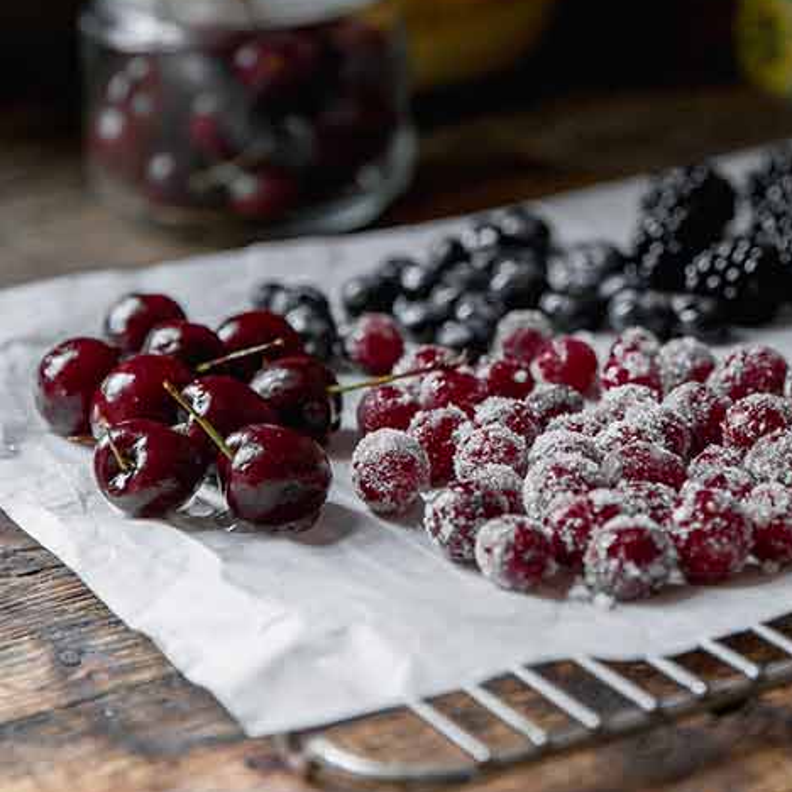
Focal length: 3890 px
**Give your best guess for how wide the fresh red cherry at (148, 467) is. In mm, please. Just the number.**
24

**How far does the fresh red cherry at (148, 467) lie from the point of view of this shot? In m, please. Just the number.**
0.848

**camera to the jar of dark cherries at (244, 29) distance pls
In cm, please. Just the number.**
105.0

